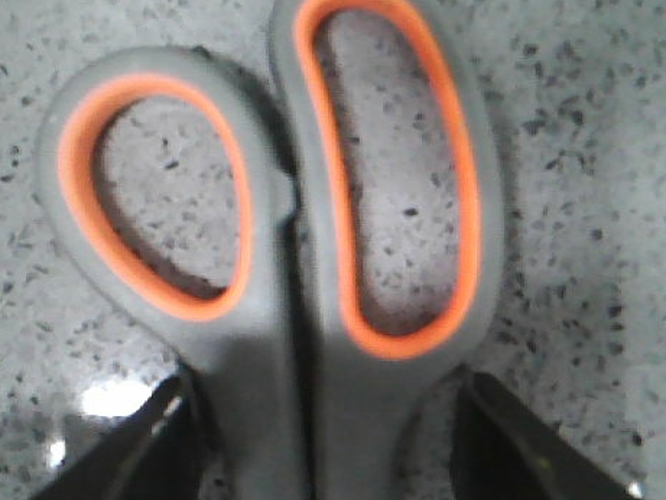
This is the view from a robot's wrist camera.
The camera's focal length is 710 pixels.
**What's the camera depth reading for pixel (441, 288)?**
0.127 metres

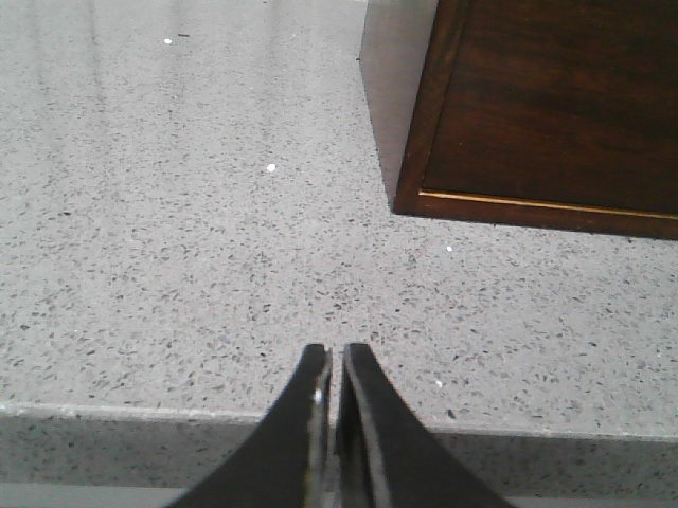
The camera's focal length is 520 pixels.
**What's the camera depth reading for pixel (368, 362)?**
0.097 metres

